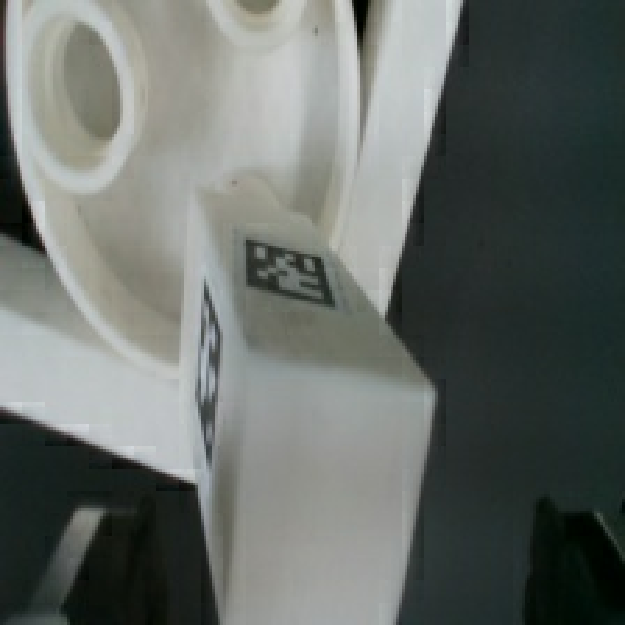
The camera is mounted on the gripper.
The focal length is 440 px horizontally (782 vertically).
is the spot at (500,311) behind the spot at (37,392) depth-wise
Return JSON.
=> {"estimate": true}
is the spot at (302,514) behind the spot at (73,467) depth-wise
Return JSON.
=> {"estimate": false}
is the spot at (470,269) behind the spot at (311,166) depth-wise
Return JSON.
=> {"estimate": true}
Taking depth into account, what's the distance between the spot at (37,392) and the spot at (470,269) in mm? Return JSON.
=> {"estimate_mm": 163}
